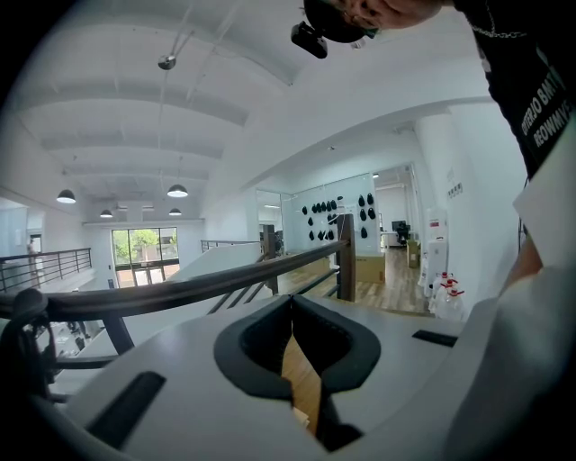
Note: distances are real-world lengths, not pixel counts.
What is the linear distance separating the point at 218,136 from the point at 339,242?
3.725 meters

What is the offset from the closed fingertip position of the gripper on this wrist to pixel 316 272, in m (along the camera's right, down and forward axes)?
(0.674, 1.059, 3.297)

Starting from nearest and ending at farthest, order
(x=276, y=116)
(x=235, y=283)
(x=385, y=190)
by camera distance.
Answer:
(x=235, y=283) → (x=276, y=116) → (x=385, y=190)

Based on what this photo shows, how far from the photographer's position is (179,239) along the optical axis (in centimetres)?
480.7

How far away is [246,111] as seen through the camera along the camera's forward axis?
2296 millimetres

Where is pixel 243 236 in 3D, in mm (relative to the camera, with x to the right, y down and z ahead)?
(-1134, 167, 3219)

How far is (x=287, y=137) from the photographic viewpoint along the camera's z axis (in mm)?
1698

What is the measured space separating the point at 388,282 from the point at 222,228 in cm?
460.8

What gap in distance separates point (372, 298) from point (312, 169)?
340.4 cm

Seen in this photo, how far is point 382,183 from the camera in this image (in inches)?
200.91

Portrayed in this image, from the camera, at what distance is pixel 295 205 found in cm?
420.3

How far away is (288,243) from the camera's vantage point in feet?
13.471

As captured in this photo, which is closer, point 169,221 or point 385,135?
point 385,135

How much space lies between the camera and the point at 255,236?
3.239 m

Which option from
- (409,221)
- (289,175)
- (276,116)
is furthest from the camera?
(409,221)

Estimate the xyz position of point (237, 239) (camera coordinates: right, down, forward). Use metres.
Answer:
(-1.402, 0.277, 3.473)

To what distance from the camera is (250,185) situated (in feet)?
8.788

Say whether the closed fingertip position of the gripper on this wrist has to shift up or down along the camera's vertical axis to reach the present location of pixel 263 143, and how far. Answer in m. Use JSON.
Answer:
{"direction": "up", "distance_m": 1.525}

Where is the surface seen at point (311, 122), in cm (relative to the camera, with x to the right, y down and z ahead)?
(26.8, -132.6, 141.3)

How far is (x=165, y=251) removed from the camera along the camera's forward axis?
4508 mm

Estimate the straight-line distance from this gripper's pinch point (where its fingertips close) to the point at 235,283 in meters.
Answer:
0.421

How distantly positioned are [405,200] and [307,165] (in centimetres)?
461.3

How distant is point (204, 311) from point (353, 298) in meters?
1.880

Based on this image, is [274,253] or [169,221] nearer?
[274,253]

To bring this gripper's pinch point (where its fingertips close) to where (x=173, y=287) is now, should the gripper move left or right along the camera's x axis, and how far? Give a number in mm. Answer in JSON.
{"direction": "left", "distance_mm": 354}

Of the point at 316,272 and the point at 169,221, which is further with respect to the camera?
the point at 169,221

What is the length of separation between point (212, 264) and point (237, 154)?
244.5cm
